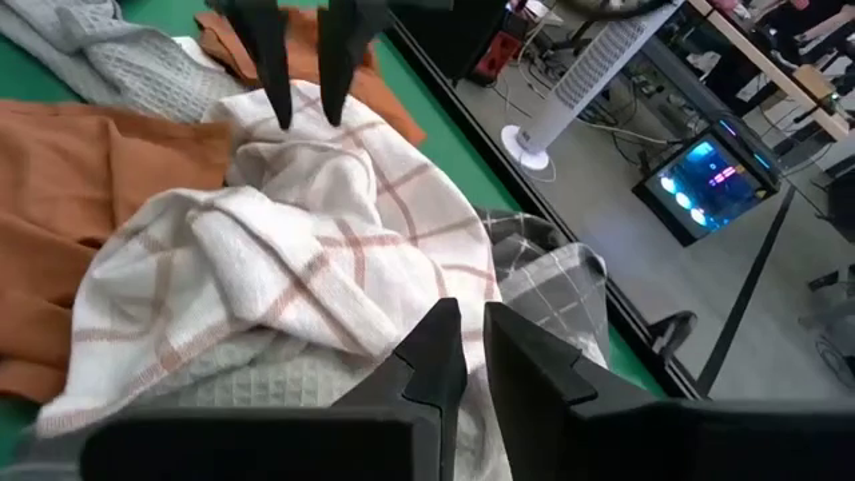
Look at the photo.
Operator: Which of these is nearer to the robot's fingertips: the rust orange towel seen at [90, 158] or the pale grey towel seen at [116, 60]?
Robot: rust orange towel
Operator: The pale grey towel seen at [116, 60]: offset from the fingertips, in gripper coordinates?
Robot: left by 25.7 cm, up by 7.0 cm and forward by 26.1 cm
